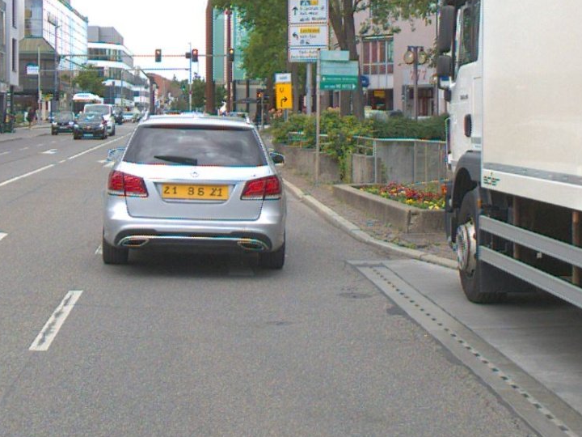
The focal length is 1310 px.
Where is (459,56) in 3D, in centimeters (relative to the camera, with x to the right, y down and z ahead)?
(154, -142, 1198)

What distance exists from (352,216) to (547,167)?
35.8ft

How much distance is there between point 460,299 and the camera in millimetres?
11180

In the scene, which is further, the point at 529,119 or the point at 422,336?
the point at 422,336

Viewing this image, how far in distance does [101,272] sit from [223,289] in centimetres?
146

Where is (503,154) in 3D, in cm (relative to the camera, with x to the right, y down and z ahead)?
(154, -44, 957)

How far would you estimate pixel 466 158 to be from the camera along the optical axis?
11394 millimetres

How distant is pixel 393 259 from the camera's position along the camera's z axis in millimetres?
14430

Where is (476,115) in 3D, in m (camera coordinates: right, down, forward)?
(1.55, -0.83, 11.01)

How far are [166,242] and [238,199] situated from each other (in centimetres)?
74

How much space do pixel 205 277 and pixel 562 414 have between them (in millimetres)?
5663

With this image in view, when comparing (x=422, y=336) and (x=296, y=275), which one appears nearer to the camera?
(x=422, y=336)

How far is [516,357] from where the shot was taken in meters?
8.61

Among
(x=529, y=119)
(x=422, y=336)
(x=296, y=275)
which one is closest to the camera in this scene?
(x=529, y=119)

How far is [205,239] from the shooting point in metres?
11.9

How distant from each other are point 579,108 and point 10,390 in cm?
358

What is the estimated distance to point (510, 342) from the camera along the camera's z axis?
9.03m

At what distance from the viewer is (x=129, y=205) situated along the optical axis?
11.9 m

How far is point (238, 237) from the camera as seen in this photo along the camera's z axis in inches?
470

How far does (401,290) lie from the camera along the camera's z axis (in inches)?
466

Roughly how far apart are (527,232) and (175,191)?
3917 mm

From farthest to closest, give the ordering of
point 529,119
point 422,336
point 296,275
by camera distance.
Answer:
point 296,275 → point 422,336 → point 529,119
